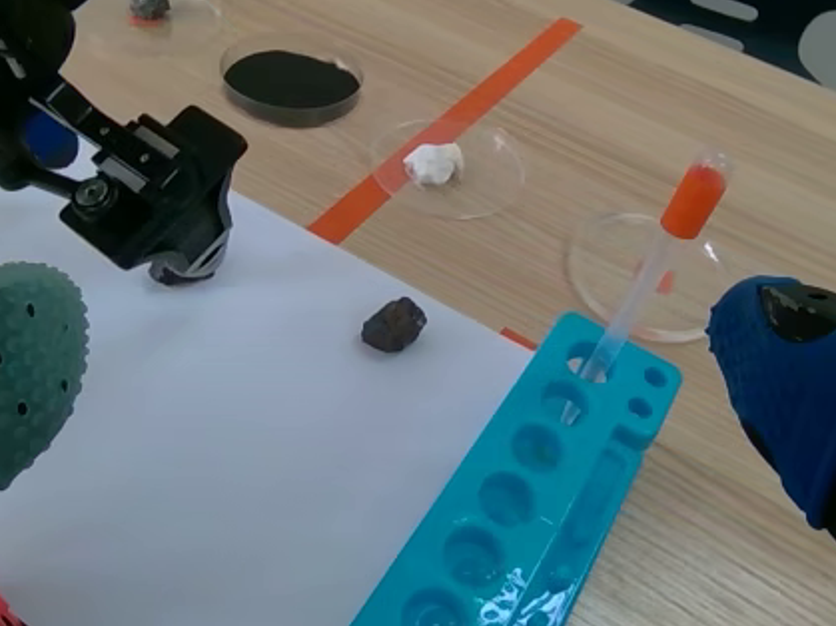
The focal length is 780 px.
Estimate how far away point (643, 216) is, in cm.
45.8
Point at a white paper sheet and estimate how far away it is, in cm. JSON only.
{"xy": [246, 465], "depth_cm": 30.8}
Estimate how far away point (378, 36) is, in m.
0.544
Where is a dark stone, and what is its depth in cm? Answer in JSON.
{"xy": [396, 325], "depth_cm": 34.6}
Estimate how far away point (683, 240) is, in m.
0.240
